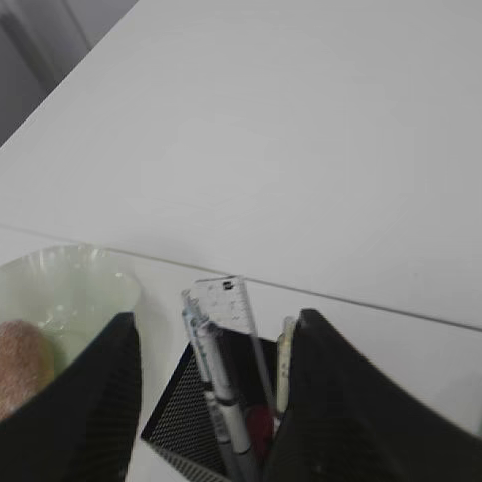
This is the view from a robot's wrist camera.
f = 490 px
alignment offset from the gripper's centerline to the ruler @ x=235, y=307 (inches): right 0.6 and down 3.3
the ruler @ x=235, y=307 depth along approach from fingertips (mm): 130
